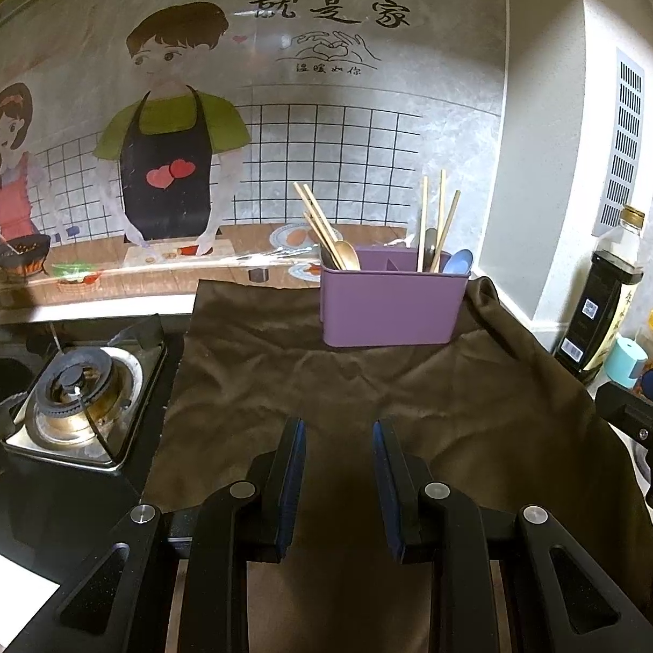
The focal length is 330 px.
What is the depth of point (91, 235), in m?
0.45
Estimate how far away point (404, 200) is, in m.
0.49
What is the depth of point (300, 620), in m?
0.17
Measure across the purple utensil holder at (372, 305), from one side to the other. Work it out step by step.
Physical size ≈ 13.4 cm
Edges: (392, 247), (395, 345)
Size in the image = sqrt((395 - 392)^2 + (345 - 247)^2) = 98 px
